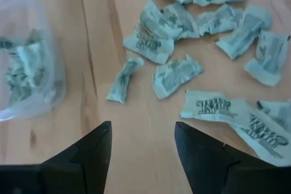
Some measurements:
the bin near (13, 70) lateral side relative to the gripper ... Left.
the loose packets near (175, 75) alignment move from the gripper axis ... 3.7 centimetres right, 1.8 centimetres up.
the bin near (13, 70) camera depth ... 18.2 centimetres.
